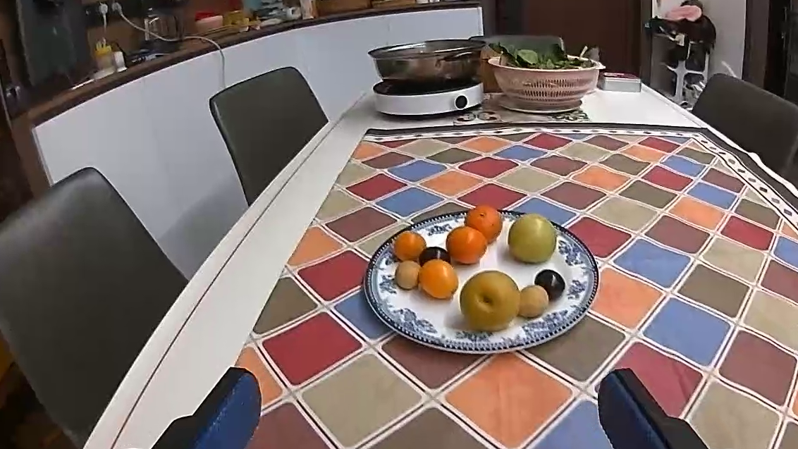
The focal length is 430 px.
Suppose a depth sensor read the small tan fruit near x=408, y=275 as exactly as far away as the white cooker, and the reading for the white cooker was accurate. Was the reading for the small tan fruit near x=408, y=275 too high or too low? Answer in JSON.
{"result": "too high"}

If the green pear near x=531, y=237 were pushed sideways until it fit snugly against the small tan fruit near x=408, y=275, which way would it travel in the photo, right or left? Answer in JSON.
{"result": "left"}

To push the pink basket near x=544, y=80 aside, should the gripper travel along the left or right part of the frame? Answer in JSON.
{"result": "right"}

Would cropping away the left half of this picture keep the part of the pink basket near x=544, y=80 in view? Answer in JSON.
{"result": "yes"}

Measured horizontally, which is nearer the left border of the photo: the green pear near x=531, y=237 or the small tan fruit near x=408, y=275? Answer in JSON.
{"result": "the small tan fruit"}

